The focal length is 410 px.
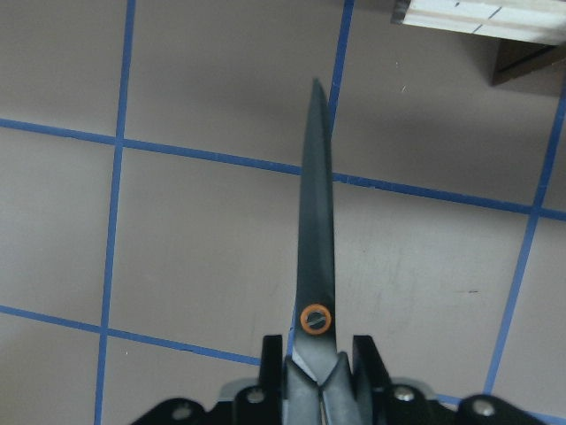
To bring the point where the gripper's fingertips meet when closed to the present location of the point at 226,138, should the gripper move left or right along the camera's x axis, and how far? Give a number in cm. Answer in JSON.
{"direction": "left", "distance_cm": 8.1}

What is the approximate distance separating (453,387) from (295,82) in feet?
1.324

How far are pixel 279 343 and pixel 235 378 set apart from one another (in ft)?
1.336

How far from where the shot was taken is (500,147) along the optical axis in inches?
17.40

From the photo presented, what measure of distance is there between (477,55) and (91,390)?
0.620 m

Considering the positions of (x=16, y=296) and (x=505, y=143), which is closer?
(x=505, y=143)

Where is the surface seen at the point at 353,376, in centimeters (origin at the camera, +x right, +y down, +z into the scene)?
(2.5, 6.1, 15.2)

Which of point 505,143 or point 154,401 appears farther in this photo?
point 154,401

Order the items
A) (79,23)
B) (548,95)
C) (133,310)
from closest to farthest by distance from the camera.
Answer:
(548,95), (79,23), (133,310)

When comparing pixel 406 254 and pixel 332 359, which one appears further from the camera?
pixel 406 254

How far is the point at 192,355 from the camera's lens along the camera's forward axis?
1.701 feet

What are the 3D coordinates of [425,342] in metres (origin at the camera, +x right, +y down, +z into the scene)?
(0.165, 0.155, 0.485)

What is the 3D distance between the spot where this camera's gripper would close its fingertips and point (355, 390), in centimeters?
1.9

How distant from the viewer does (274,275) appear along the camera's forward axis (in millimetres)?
491

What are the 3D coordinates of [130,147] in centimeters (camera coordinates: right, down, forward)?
(-18.5, -7.6, 48.3)

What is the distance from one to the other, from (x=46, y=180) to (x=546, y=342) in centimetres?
62.5

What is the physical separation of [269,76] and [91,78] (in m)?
0.209

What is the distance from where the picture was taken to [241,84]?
45.8 cm

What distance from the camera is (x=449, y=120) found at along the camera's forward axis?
1.452 ft

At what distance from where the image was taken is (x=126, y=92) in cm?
47.3

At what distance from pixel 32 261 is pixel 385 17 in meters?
0.514

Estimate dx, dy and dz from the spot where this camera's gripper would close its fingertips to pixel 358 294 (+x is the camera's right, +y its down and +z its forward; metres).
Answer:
(0.073, 0.039, 0.324)

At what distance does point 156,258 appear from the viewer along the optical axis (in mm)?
502

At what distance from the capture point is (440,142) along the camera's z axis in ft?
1.467

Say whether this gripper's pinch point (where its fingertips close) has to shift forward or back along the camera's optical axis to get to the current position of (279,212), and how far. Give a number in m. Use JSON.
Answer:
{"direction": "forward", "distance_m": 0.317}

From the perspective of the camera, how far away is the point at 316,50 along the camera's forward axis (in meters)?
0.444

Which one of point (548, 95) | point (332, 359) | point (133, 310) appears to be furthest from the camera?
point (133, 310)
